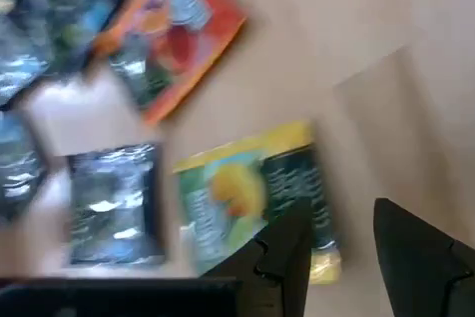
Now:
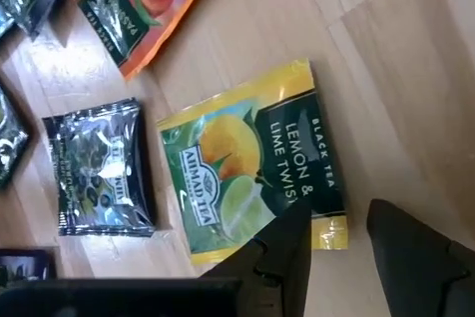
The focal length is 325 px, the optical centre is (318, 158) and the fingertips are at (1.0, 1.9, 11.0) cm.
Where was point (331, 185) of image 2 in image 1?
[326, 224]
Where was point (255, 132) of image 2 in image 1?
[260, 178]
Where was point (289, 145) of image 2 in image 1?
[289, 189]
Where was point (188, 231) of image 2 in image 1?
[195, 263]
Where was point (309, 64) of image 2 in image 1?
[307, 124]
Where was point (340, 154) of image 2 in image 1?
[333, 198]
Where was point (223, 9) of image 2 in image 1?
[236, 74]
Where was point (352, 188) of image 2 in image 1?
[344, 228]
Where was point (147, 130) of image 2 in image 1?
[162, 171]
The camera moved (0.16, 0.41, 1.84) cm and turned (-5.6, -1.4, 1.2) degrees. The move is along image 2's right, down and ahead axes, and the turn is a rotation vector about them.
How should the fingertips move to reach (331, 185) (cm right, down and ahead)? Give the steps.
Same point in image 1: (326, 224)
Lens distortion: small
Corrected for the turn = (326, 224) rotated by (5.6, 1.4, -1.2) degrees = (335, 191)
Disparity in y = 191 - 185 = 6 px, too small to triangulate
Depth ≈ 10.1 cm
Right of the camera = (x - centre x) × depth / focal length = (331 - 318) × 10.1 / 325 = 0.4 cm
Down from the camera = (y - centre y) × depth / focal length = (185 - 158) × 10.1 / 325 = 0.8 cm
From the fingertips = (right, down, depth) - fingertips = (0.4, 0.8, 10.1) - (1.0, 1.9, 11.0) = (-0.6, -1.1, -0.9) cm
Between the fingers? maybe
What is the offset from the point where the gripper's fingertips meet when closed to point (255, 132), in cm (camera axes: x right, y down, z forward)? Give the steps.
Same point in image 1: (260, 178)
Lens distortion: small
Corrected for the turn = (260, 178) rotated by (5.6, 1.4, -1.2) degrees = (268, 147)
Disparity in y = 147 - 132 = 15 px
Pixels from centre = 147 - 158 = -11 px
Depth = (focal length × move down - pixels from centre × move ahead) / disparity = (325 × 0.41 - (-11) × 1.84) / 15 = (133.25 - (-20.24)) / 15 = 153.49 / 15 = 10.2 cm
Right of the camera = (x - centre x) × depth / focal length = (255 - 318) × 10.2 / 325 = -2.0 cm
Down from the camera = (y - centre y) × depth / focal length = (132 - 158) × 10.2 / 325 = -0.8 cm
From the fingertips = (right, down, depth) - fingertips = (-2.0, -0.8, 10.2) - (1.0, 1.9, 11.0) = (-3.0, -2.7, -0.8) cm
Between the fingers? no
